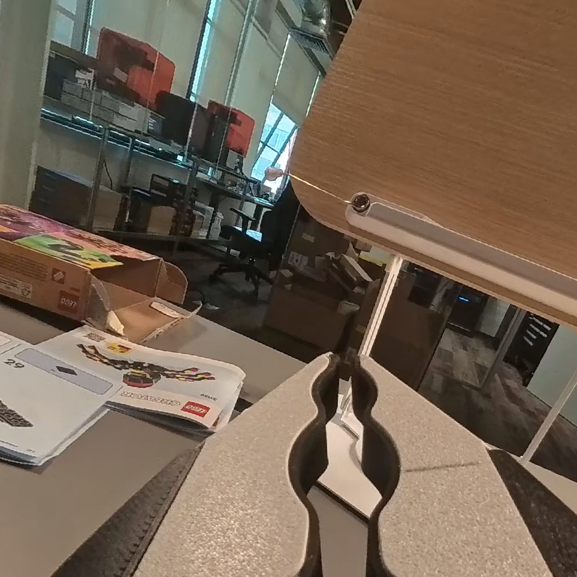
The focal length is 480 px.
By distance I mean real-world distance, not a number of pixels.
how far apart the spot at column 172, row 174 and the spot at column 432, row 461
17.9 ft.
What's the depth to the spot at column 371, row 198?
1.0 ft.
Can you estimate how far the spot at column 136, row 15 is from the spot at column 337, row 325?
11.1 ft.
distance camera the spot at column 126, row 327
1.4 ft.
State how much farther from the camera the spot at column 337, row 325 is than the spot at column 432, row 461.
9.1 ft.
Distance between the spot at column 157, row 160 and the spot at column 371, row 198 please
16.8 ft.
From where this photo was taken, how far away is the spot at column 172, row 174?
17.5 ft.
